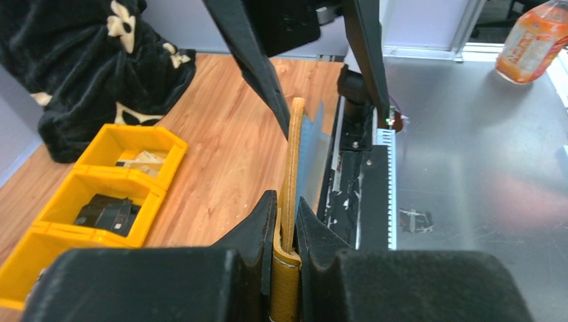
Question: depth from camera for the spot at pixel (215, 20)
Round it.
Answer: 14 centimeters

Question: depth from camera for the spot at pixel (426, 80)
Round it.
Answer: 74 centimeters

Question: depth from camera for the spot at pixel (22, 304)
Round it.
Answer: 41 centimeters

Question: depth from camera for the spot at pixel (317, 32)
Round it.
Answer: 19 centimeters

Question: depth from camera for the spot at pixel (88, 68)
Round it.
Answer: 60 centimeters

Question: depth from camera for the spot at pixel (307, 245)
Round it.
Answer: 8 centimeters

